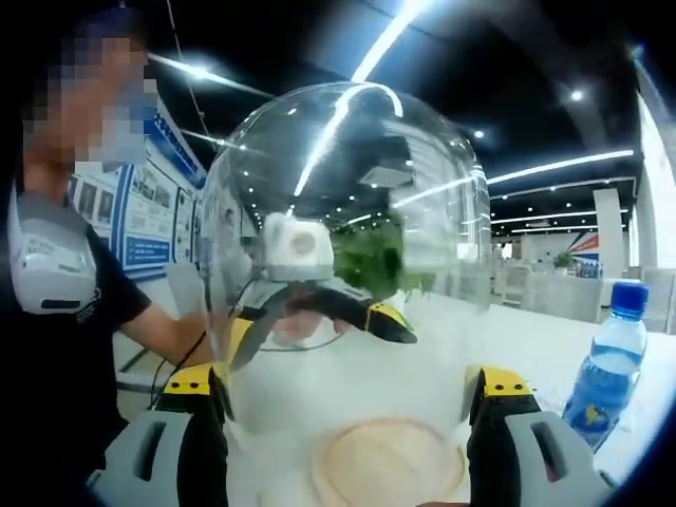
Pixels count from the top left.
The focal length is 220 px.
The scene depth at the spot at (184, 154) is 220 centimeters.
The distance from the camera to the spot at (209, 130) is 244 centimeters.
The spot at (187, 271) has a depth from the camera of 115 centimeters.
From the lens, the spot at (277, 85) is about 187 centimeters away.
Straight-line distance, the spot at (184, 154) to the spot at (192, 185): 66 centimeters.
The estimated distance from the spot at (277, 85) to the spot at (336, 68) is 72 centimeters.
